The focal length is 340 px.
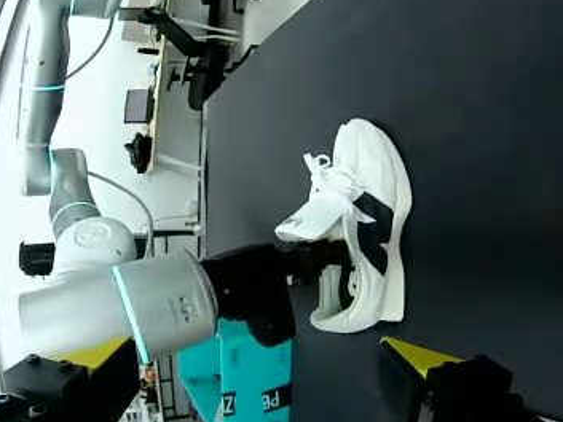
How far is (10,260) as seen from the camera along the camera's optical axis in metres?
2.51

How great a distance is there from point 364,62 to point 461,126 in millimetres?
212

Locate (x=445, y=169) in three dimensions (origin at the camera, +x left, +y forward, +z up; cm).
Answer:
(-20.0, 37.3, 5.0)

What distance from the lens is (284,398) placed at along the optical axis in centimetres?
64.8

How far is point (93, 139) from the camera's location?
9.574 ft

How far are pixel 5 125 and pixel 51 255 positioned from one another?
1.72 meters

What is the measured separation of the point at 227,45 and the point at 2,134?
2.51 m

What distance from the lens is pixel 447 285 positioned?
0.36 metres

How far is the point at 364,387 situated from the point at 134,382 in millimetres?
473

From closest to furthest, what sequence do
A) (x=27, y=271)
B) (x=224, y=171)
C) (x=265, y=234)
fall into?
(x=265, y=234) < (x=224, y=171) < (x=27, y=271)

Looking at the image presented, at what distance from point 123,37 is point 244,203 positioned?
328.1 centimetres

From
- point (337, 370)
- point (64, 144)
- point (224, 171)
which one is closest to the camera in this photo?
point (337, 370)

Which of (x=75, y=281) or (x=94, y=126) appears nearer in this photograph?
(x=75, y=281)

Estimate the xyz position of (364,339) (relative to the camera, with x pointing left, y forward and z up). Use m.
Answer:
(-0.130, 0.483, -0.198)

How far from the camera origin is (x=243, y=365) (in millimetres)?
603

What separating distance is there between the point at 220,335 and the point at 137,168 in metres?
2.72

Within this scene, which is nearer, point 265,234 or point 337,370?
point 337,370

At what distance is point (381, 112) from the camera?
46.6 centimetres

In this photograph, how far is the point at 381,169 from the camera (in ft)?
1.37

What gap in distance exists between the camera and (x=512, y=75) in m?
0.28

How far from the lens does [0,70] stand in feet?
7.75

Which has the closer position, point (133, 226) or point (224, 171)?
point (224, 171)

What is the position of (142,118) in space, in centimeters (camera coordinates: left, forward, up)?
(133.3, 298.6, 90.6)
